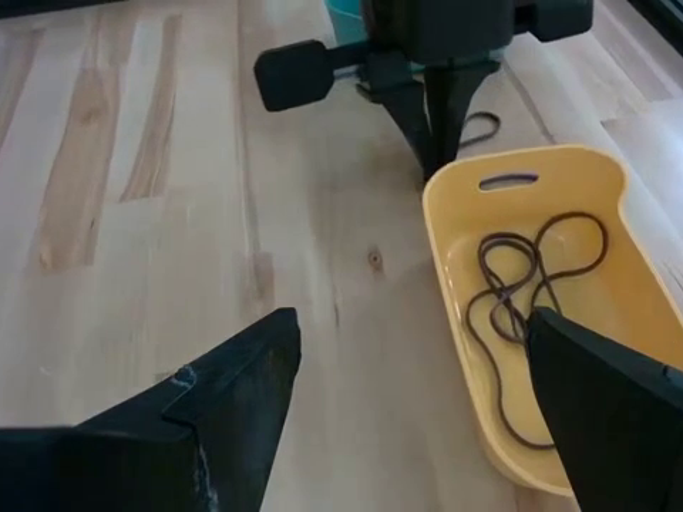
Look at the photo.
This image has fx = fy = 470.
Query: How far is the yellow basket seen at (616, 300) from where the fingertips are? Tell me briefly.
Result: 16.9 cm away.
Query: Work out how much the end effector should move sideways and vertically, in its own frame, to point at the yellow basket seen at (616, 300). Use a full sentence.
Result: It's 11.2 cm to the right and 5.1 cm down in the gripper's frame.
